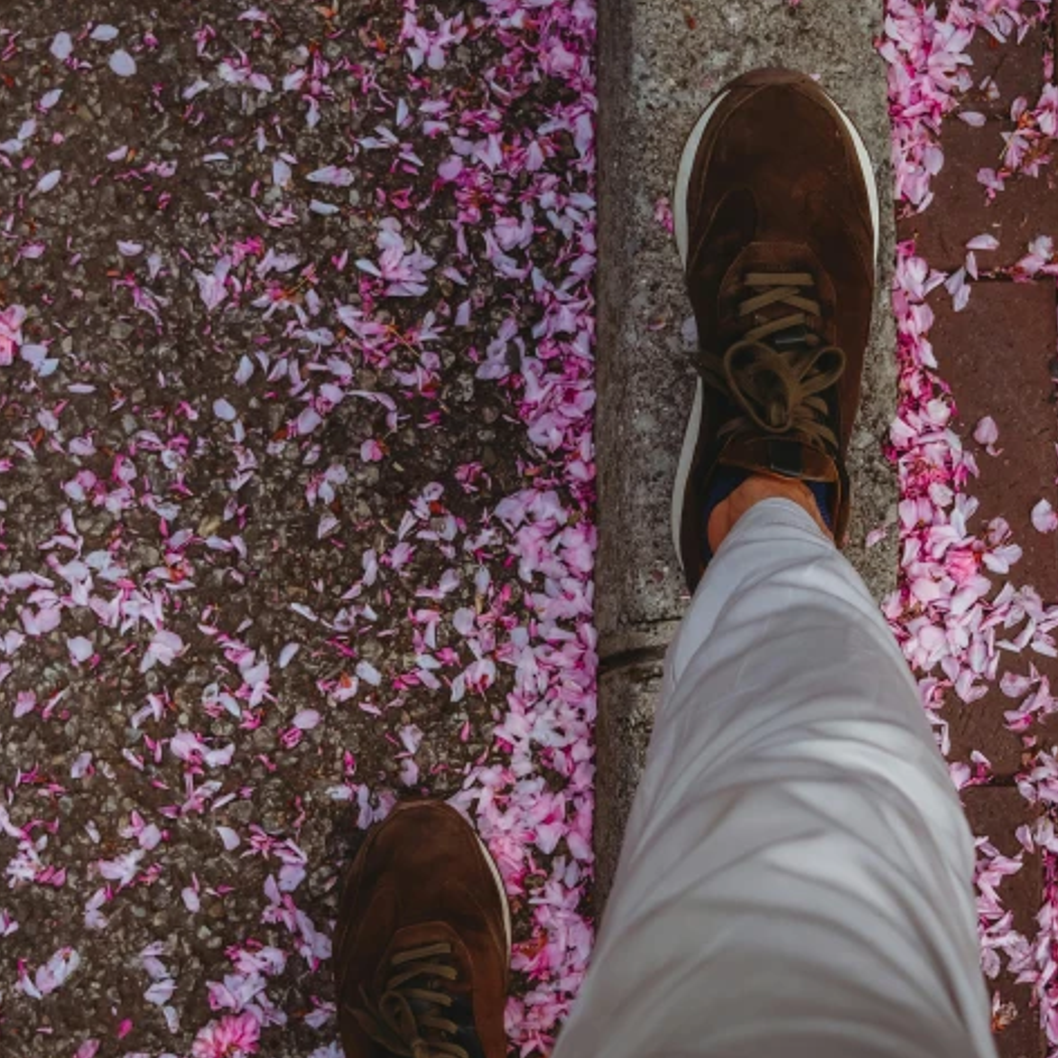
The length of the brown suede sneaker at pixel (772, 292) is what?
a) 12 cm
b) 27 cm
b) 27 cm
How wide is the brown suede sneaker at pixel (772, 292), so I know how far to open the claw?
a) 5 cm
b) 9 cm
b) 9 cm
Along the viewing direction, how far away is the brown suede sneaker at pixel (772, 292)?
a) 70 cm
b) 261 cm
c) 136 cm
a) 70 cm
